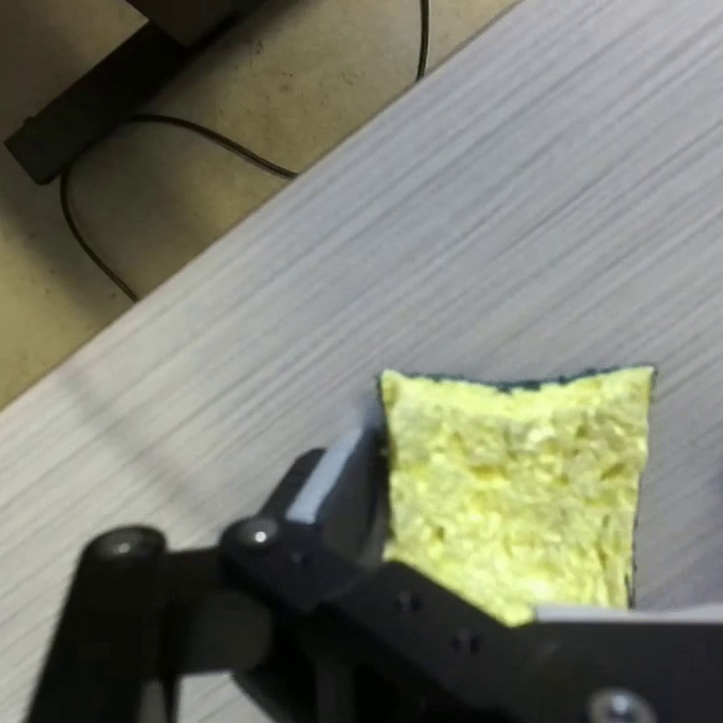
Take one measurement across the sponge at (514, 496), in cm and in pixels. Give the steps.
Actual span ~ 5.0 cm
Edges: (389, 498), (639, 495)
Span in pixels = sqrt((639 - 389)**2 + (498 - 495)**2) = 250 px
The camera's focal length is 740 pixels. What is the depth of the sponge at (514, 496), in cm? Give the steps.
Depth = focal length * actual span / span in pixels = 740 * 5.0 / 250 = 14.8 cm
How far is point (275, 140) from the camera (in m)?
1.086
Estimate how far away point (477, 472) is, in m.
0.143
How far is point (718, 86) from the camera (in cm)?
14.0
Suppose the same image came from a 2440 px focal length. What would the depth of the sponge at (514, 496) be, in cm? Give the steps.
Depth = focal length * actual span / span in pixels = 2440 * 5.0 / 250 = 48.8 cm
